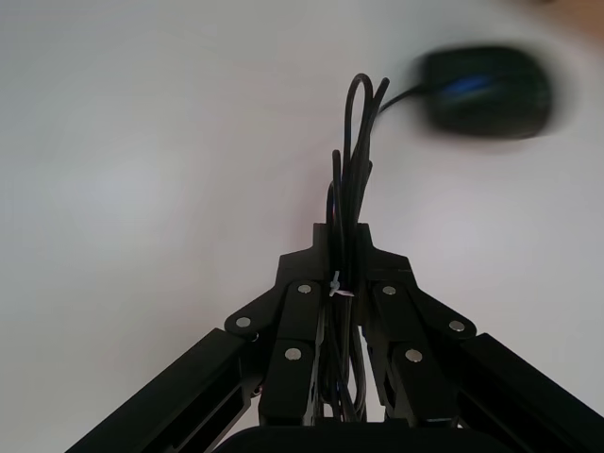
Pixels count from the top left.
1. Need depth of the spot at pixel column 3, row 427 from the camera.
~18.9 centimeters
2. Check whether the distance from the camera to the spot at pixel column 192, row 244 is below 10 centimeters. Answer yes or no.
no
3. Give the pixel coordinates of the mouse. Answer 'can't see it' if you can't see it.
column 485, row 92
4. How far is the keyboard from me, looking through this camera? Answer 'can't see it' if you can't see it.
can't see it
